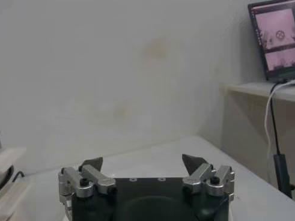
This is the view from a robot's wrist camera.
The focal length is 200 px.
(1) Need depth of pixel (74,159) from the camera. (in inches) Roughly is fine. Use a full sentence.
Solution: The depth of pixel (74,159) is 26 in.
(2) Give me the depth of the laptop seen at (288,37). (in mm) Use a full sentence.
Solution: The distance from the camera to the laptop seen at (288,37) is 689 mm.
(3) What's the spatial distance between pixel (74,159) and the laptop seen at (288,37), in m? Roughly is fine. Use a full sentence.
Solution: The real-world distance between pixel (74,159) and the laptop seen at (288,37) is approximately 0.83 m.
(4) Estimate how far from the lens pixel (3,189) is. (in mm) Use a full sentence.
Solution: From where the picture was taken, pixel (3,189) is about 286 mm away.
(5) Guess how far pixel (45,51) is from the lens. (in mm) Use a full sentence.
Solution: From the lens, pixel (45,51) is about 569 mm away.
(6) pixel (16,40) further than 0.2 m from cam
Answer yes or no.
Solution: yes
